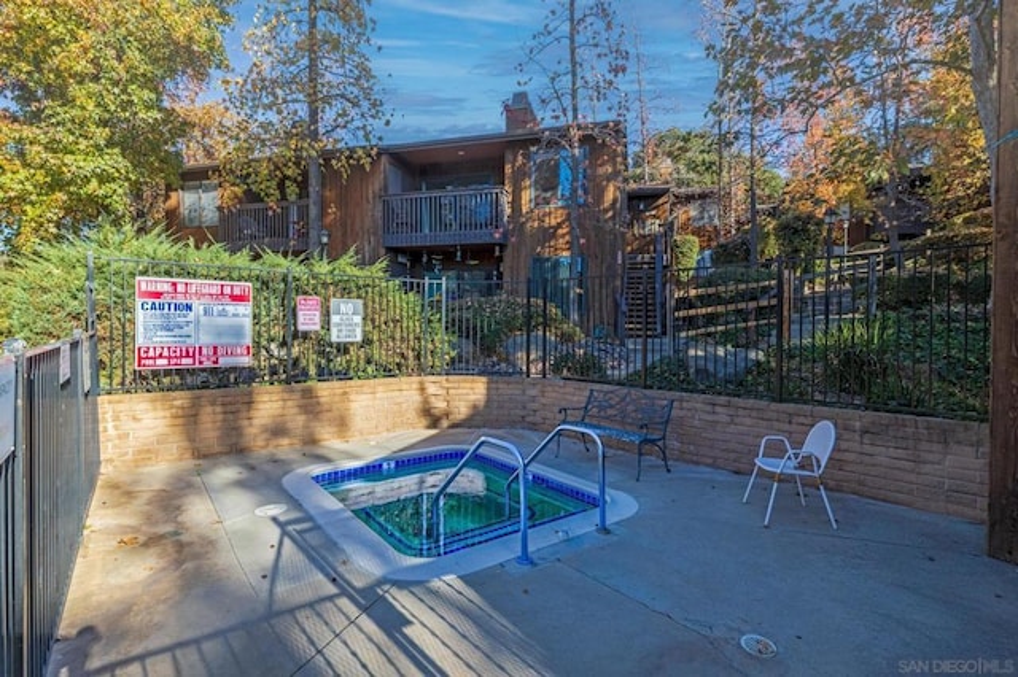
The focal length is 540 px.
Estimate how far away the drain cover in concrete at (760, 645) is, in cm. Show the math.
Opposite edges: (738, 640), (777, 651)
Actual span ≈ 21.7 cm
Span in pixels = √((777 − 738)² + (651 − 640)²) = 41 px
Distance from the camera = focal length × actual span ÷ span in pixels = 540 × 21.7 ÷ 41 = 285.8 cm
